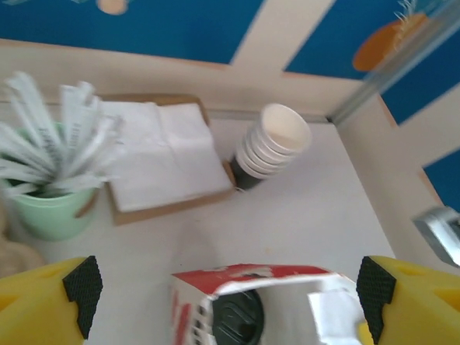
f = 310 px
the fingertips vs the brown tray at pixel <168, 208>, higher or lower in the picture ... lower
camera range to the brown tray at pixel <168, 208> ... 508 mm
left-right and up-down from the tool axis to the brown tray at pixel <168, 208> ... left 95 mm; down 224 mm
